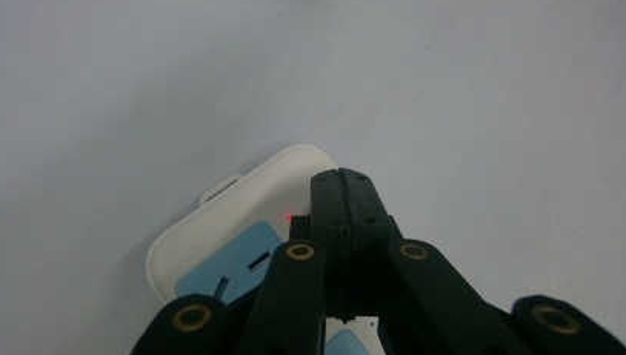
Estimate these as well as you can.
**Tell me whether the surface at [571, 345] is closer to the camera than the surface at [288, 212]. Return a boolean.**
true

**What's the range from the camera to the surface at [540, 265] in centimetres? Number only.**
15.0

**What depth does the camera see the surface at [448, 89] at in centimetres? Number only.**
16.9

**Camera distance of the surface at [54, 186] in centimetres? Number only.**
12.9

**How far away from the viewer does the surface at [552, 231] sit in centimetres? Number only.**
15.6

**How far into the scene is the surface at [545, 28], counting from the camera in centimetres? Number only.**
19.2

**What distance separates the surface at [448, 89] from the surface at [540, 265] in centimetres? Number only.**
9.2

